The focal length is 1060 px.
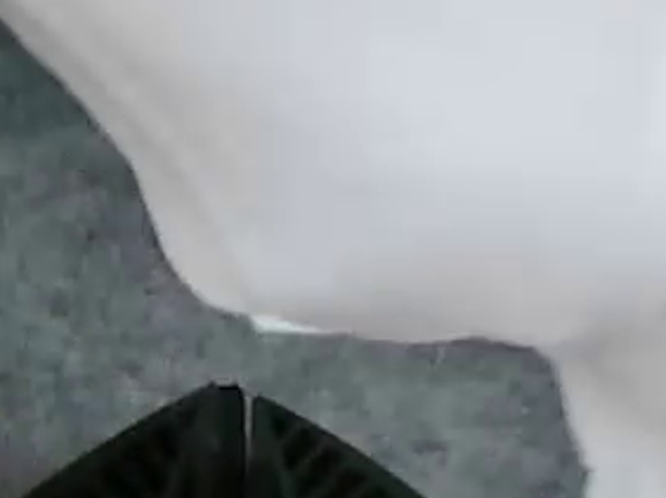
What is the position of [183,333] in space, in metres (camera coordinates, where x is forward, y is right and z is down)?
(0.166, -0.023, 0.013)

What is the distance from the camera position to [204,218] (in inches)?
5.79

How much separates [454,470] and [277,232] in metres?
0.057

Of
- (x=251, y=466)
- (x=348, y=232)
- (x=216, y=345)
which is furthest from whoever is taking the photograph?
(x=216, y=345)

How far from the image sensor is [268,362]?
16.7cm

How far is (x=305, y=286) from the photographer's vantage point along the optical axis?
15.3 cm

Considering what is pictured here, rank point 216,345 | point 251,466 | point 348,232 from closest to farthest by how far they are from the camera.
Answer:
1. point 251,466
2. point 348,232
3. point 216,345

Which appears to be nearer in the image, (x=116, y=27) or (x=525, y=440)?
(x=116, y=27)

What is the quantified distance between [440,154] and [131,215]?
0.046 metres

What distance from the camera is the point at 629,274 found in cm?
14.0

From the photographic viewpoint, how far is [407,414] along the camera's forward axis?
169mm

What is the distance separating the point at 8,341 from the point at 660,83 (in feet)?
0.367

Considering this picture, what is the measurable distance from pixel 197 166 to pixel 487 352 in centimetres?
5.1

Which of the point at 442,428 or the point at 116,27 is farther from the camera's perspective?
the point at 442,428

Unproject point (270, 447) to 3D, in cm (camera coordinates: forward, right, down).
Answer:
(12.0, -0.7, 2.2)

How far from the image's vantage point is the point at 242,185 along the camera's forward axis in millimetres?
142

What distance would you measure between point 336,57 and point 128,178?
0.037 meters

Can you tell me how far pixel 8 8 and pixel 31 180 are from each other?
0.028 metres

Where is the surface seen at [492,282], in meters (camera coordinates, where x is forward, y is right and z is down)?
(0.145, 0.022, 0.005)

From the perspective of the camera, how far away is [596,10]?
115mm

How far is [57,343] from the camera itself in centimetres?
17.3

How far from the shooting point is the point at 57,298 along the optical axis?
166 millimetres

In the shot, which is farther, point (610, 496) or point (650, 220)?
point (610, 496)
